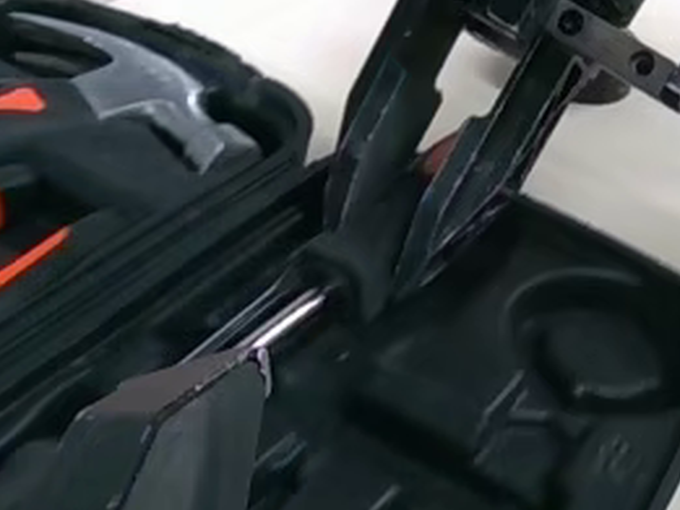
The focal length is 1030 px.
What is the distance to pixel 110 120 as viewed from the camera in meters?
0.30

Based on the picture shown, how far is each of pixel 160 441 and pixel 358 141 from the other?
0.621ft

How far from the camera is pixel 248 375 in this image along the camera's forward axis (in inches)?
4.00

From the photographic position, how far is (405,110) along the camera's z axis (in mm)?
263

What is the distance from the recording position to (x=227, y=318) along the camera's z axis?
24.5cm

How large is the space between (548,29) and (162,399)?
0.565 ft

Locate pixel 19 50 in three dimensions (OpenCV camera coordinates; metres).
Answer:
(-0.097, -0.063, 0.343)

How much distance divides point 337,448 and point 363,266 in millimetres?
45

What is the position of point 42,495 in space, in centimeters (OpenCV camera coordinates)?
(-2.0, 1.6, 7.2)

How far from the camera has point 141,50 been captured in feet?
1.06

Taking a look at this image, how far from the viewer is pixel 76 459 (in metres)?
0.08

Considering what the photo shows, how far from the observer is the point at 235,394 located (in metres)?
0.10

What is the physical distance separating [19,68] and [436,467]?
0.18 m

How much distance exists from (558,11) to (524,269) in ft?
0.24

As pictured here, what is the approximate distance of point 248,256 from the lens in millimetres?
253

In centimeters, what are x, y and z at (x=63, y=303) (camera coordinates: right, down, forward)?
(-5.7, 1.1, 22.7)

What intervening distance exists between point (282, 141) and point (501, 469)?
0.11 meters

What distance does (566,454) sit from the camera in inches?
9.09
